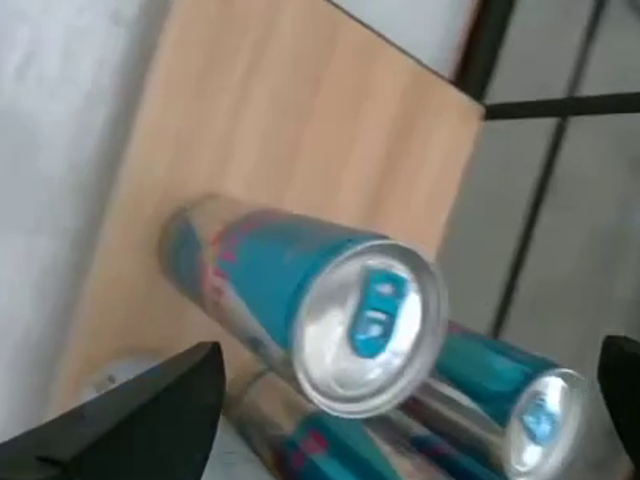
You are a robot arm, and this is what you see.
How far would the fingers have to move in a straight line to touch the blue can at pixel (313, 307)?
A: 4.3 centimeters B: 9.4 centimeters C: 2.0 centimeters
A

